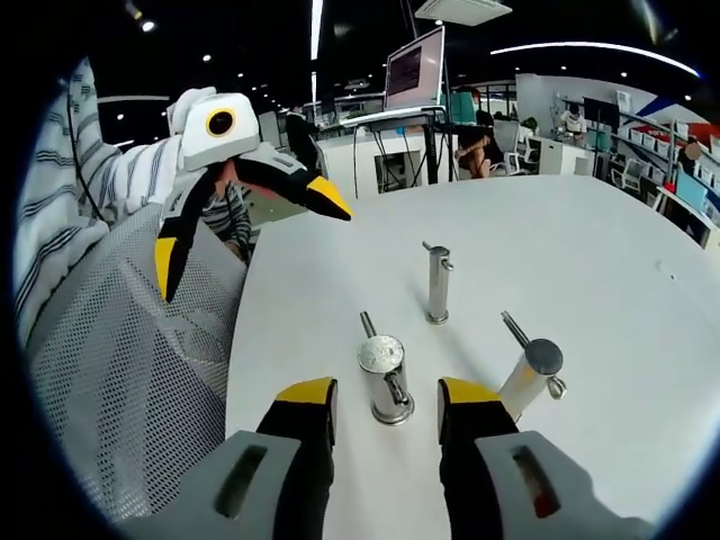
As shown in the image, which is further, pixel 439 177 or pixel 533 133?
pixel 533 133

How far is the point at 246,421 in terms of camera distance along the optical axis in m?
0.126

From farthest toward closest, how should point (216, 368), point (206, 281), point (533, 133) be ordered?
1. point (533, 133)
2. point (206, 281)
3. point (216, 368)

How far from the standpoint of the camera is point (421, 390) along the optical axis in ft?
0.456

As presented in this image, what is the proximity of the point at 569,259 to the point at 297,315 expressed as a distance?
0.317 meters

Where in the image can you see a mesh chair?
(125, 371)

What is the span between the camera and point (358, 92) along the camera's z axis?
3949 mm

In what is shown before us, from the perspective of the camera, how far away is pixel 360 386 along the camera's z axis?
0.147 meters

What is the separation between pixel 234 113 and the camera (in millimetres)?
142

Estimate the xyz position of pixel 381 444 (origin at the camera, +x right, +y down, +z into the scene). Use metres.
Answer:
(0.003, 0.098, 0.112)

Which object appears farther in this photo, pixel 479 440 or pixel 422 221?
pixel 422 221

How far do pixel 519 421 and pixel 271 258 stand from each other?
0.327m

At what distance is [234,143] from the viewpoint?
16.5 centimetres

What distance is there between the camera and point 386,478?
0.094 metres

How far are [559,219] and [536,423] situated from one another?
0.351 m

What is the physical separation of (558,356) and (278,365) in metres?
0.182

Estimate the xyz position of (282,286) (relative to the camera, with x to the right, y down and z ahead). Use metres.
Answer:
(-0.103, 0.012, 0.250)

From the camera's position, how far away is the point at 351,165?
1.793 metres
